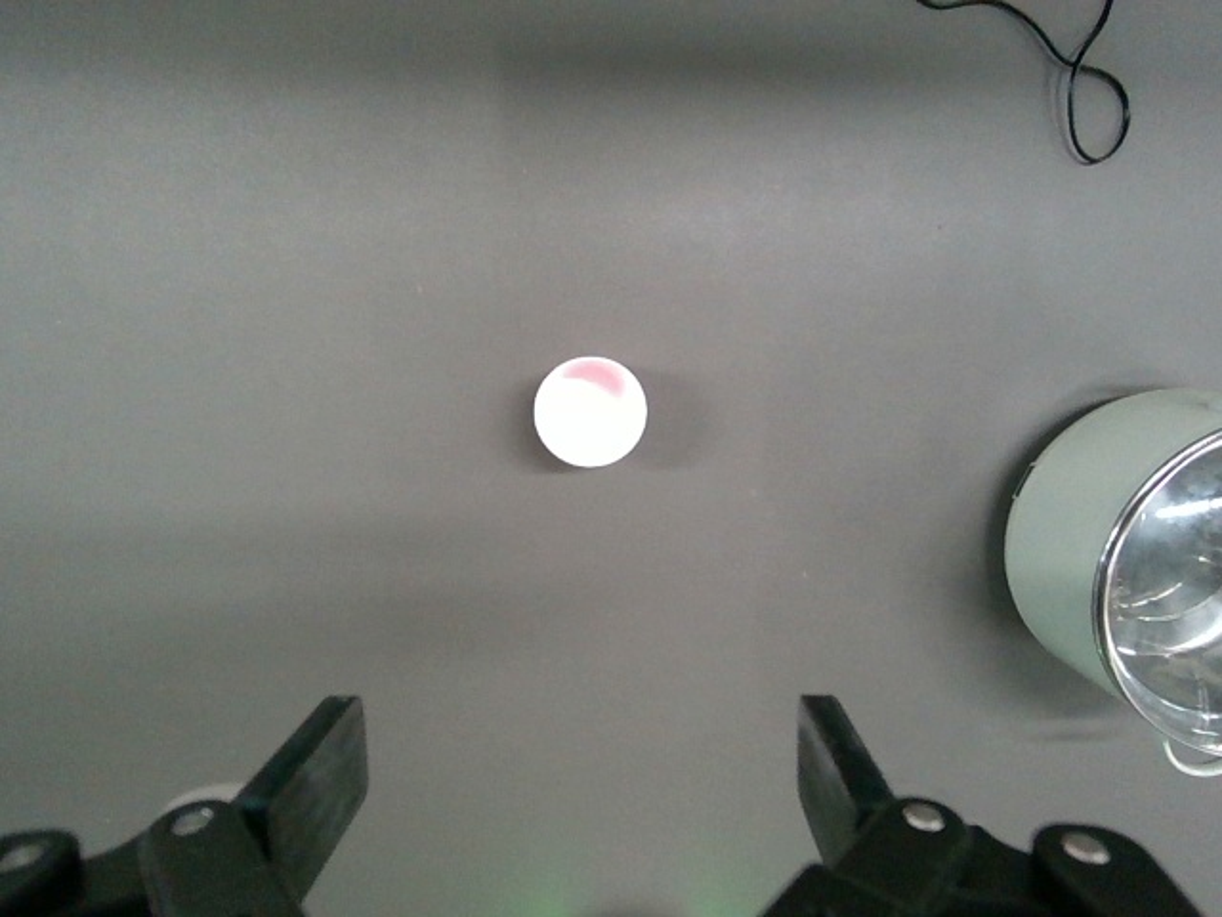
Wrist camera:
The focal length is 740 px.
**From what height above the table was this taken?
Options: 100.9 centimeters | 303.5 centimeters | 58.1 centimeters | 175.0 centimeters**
58.1 centimeters

